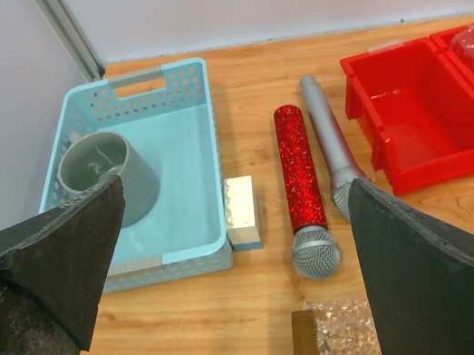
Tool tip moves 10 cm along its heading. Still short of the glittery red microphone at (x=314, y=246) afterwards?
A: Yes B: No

B

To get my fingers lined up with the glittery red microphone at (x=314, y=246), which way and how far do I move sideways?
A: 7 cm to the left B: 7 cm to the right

B

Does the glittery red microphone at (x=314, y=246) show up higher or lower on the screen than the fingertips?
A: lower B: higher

A

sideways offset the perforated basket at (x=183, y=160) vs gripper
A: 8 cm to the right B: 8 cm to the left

B

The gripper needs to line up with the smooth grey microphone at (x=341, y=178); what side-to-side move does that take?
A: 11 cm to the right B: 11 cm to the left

A

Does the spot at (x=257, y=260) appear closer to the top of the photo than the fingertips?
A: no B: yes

A

